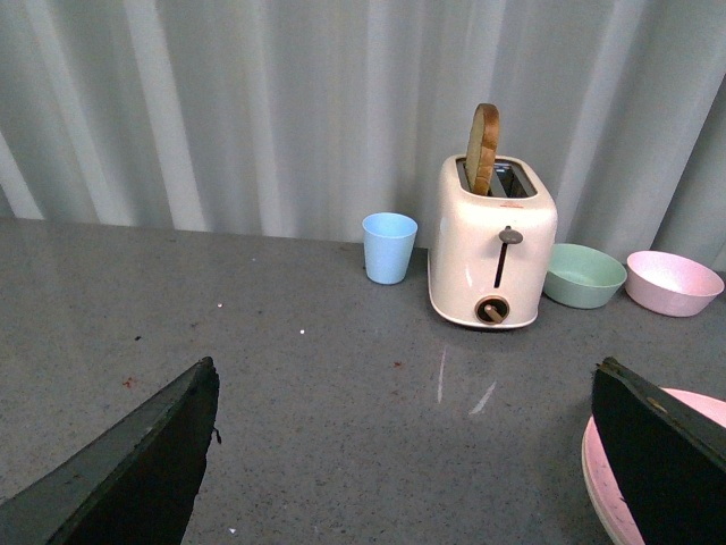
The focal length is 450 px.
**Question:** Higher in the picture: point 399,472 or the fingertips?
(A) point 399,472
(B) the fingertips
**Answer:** (B)

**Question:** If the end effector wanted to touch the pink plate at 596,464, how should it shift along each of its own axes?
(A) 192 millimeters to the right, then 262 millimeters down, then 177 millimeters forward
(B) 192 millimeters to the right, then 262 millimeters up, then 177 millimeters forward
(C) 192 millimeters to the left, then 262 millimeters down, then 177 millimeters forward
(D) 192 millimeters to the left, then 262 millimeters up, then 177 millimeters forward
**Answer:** (A)

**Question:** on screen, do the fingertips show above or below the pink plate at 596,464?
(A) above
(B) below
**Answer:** (A)

